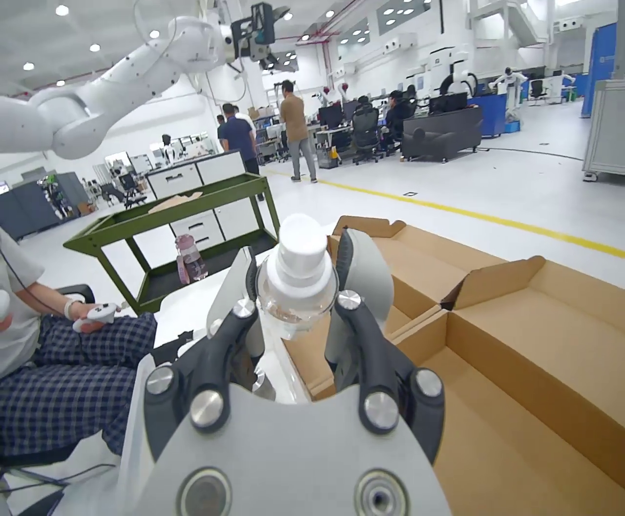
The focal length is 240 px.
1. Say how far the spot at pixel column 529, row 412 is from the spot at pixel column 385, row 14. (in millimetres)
It's about 7988 mm.
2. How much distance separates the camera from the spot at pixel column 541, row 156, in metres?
Approximately 2.703 m.
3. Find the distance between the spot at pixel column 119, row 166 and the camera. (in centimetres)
Depth: 538.4 cm.
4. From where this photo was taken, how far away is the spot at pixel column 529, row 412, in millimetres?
It's 234 mm away.
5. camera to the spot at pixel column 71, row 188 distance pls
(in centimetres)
Looks like 474.9 cm.
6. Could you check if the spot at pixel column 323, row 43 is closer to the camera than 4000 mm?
No
